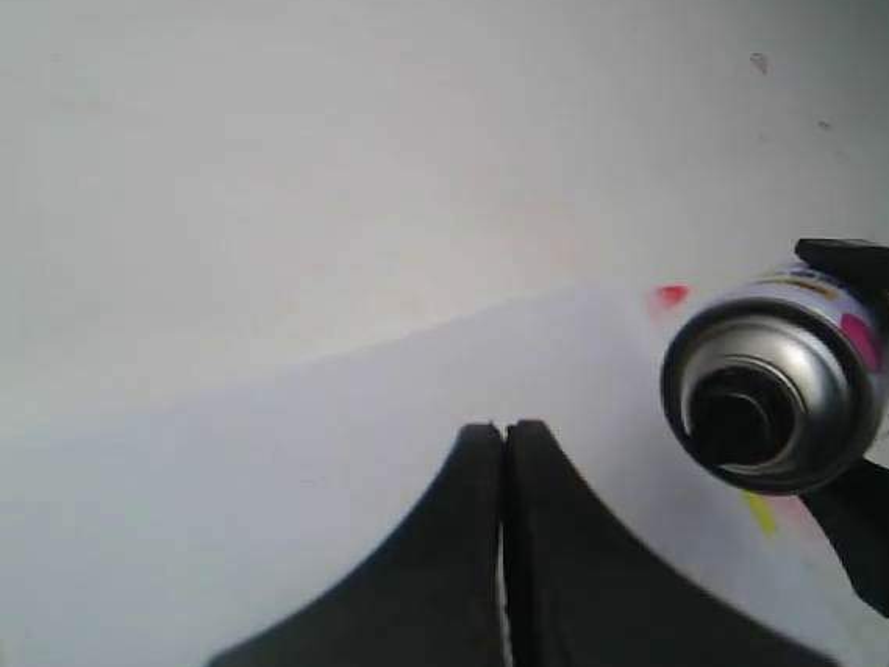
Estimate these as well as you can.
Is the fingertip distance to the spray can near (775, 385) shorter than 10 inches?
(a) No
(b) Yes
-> (b)
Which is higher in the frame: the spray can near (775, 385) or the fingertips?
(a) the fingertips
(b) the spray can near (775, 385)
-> (b)
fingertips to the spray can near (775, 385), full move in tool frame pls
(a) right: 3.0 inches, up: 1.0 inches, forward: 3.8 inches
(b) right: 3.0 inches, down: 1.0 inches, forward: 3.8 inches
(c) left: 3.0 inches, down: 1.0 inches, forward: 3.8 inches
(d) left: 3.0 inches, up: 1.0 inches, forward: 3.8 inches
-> (b)
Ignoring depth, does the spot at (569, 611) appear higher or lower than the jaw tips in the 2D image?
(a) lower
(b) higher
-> (a)
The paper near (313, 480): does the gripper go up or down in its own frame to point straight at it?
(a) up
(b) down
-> (b)
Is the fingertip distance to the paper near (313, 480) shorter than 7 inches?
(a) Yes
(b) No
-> (b)
